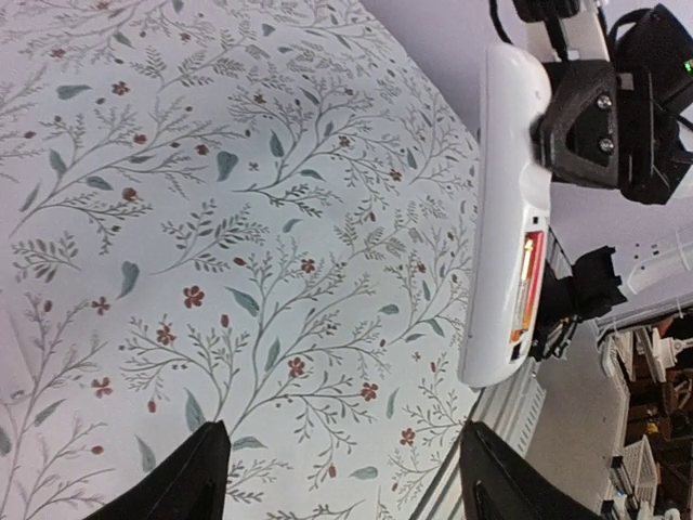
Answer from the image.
please estimate depth for the screw at (607, 146)
[cm] Return JSON.
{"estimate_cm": 14.6}
In end-effector terms, how much left/right and up/down until the tool tip points at the screw at (607, 146), in cm? Return JSON. Use signs: + is right and up.
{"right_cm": 13.0, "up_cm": 7.4}
